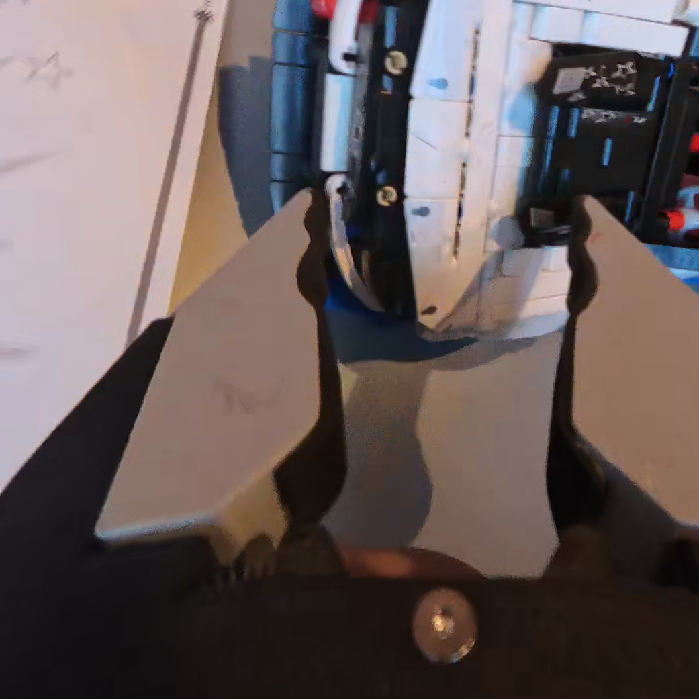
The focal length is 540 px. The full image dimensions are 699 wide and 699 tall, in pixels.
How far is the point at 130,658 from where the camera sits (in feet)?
0.192

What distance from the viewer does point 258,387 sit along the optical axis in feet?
0.276

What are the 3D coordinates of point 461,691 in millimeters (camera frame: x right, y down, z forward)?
(10, 28, 51)

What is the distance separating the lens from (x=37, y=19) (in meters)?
0.155

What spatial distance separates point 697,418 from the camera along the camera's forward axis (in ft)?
0.227

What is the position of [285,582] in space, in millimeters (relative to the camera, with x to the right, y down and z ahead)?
(-5, 22, 61)

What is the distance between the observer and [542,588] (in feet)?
0.181

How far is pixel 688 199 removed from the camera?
154 mm

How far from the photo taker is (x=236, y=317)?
9.6cm

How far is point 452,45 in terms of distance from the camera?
0.112 m

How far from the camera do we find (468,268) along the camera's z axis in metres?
0.142
